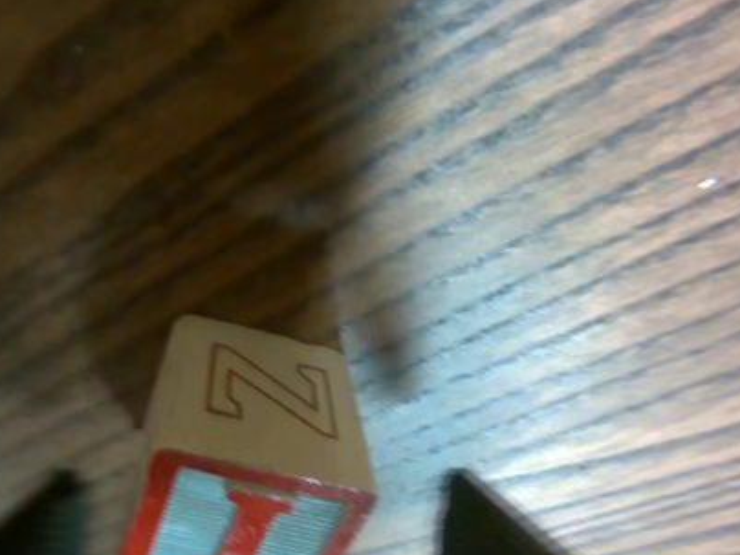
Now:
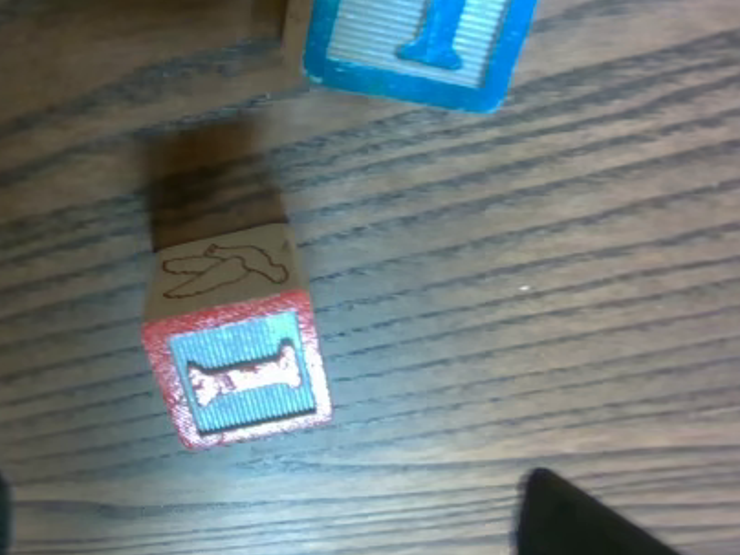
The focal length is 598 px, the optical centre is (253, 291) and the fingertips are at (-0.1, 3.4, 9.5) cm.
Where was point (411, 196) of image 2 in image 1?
[487, 102]
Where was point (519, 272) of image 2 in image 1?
[692, 162]
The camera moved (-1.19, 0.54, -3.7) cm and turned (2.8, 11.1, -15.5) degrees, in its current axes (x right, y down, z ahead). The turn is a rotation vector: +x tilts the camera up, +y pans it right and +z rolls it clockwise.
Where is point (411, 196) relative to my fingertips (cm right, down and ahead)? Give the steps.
In image 1: (487, 102)
Lens distortion: small
With the camera's turn undone = (487, 102) rotated by (-2.8, -11.1, 15.5) degrees = (395, 193)
Shift in x = 395 - 411 = -16 px
Pixels from centre = 395 - 253 = 142 px
Depth = (focal length * move right - pixels from centre * move ahead) / shift = (598 * (-1.19) - 142 * (-3.7)) / (-16) = (-711.62 - (-525.4)) / (-16) = -186.22 / (-16) = 11.6 cm
Right of the camera = (x - centre x) * depth / focal length = (411 - 253) * 11.6 / 598 = 3.1 cm
Down from the camera = (y - centre y) * depth / focal length = (196 - 291) * 11.6 / 598 = -1.8 cm
From the fingertips = (right, down, depth) - fingertips = (3.1, -1.8, 11.6) - (-0.1, 3.4, 9.5) = (3.2, -5.2, 2.1) cm
Between the fingers? no
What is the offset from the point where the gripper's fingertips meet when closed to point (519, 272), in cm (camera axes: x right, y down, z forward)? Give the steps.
In image 1: (692, 162)
Lens distortion: small
With the camera's turn undone = (692, 162) rotated by (-2.8, -11.1, 15.5) degrees = (546, 298)
Shift in x = 546 - 519 = 27 px
Pixels from centre = 546 - 253 = 293 px
Depth = (focal length * move right - pixels from centre * move ahead) / shift = (598 * (-1.19) - 293 * (-3.7)) / 27 = (-711.62 - (-1084.1)) / 27 = 372.48 / 27 = 13.8 cm
Right of the camera = (x - centre x) * depth / focal length = (519 - 253) * 13.8 / 598 = 6.1 cm
Down from the camera = (y - centre y) * depth / focal length = (272 - 291) * 13.8 / 598 = -0.4 cm
From the fingertips = (right, down, depth) - fingertips = (6.1, -0.4, 13.8) - (-0.1, 3.4, 9.5) = (6.2, -3.8, 4.3) cm
Between the fingers? no
